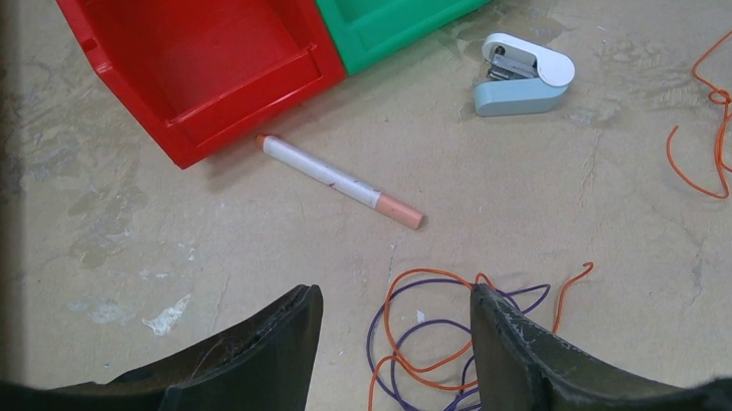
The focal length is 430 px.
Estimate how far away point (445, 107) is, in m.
0.312
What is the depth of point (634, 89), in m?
0.323
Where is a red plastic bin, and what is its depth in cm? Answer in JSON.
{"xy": [210, 51], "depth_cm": 31.1}
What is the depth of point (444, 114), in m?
0.310
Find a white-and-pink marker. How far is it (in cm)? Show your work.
Pixel: (272, 144)
Edges: (258, 138), (420, 223)
Size in pixels = √((420 - 258)² + (223 - 138)²) = 183 px
Physical size ≈ 12.2 cm
Distance = focal length · physical size / size in pixels = 430 · 12.2 / 183 = 28.7 cm
